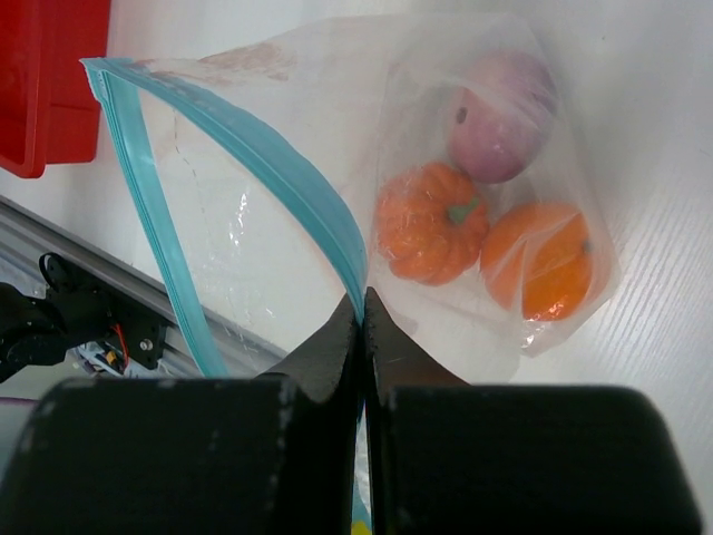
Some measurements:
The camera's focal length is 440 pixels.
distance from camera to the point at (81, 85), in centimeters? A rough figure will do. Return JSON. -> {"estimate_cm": 42}
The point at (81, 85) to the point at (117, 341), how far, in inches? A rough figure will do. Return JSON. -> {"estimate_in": 11}
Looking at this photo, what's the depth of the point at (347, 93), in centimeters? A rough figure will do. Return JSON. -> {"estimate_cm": 35}
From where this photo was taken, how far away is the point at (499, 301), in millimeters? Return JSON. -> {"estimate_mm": 306}
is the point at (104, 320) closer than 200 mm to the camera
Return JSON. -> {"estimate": false}
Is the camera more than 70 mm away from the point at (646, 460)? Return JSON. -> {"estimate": false}
